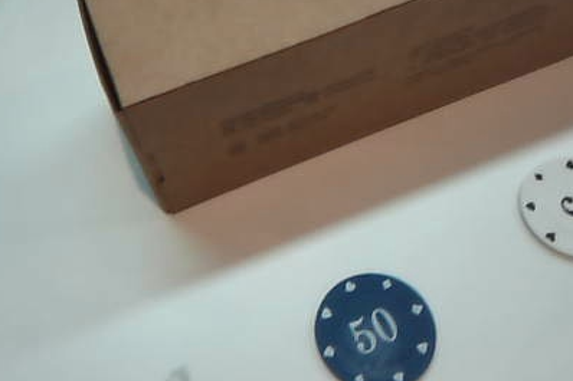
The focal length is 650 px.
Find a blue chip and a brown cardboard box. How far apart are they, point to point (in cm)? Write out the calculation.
Blue chip: at (373, 324), depth ≈ 21.3 cm
Brown cardboard box: at (281, 29), depth ≈ 19.5 cm
Gap in the image plane ≈ 9.8 cm
Depth gap = 21.3 − 19.5 = 1.8 cm
Distance = √(gap in the image plane² + depth gap²) = √(9.8² + 1.8²) = 10.0 cm
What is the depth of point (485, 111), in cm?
25.0
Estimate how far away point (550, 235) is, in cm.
22.3
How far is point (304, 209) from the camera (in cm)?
23.7
